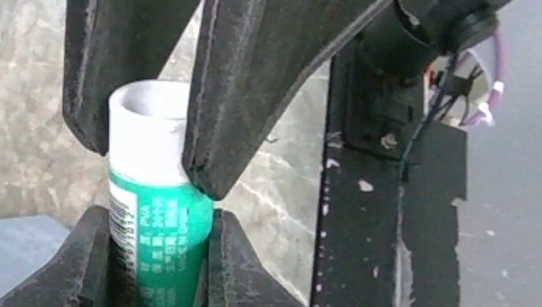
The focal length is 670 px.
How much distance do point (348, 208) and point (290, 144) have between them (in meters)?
0.066

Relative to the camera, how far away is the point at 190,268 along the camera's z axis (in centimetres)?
10.5

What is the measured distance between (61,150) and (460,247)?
1.032 feet

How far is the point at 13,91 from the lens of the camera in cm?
46.1

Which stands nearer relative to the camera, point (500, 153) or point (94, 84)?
point (94, 84)

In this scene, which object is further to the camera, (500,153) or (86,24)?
(500,153)

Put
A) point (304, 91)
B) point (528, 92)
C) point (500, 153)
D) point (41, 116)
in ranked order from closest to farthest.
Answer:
point (41, 116), point (304, 91), point (500, 153), point (528, 92)

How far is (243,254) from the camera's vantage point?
0.373 ft

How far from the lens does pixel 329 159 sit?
1.759 feet

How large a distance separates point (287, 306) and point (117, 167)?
0.041 meters

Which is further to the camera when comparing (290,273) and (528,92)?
(528,92)

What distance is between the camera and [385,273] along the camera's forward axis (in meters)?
0.510

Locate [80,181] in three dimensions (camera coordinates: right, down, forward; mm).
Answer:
(-132, 19, 452)

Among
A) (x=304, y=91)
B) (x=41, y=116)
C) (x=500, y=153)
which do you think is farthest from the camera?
(x=500, y=153)

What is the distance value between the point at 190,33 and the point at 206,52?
442mm

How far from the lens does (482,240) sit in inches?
21.87

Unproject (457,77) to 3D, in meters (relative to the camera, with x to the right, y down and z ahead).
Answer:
(0.162, -0.067, 0.612)

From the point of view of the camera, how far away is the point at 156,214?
0.114m

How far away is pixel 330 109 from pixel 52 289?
0.473 m

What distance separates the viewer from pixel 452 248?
1.771ft

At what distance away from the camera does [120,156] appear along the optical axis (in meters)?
0.113

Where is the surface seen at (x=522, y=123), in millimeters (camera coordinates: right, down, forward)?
(223, -27, 630)
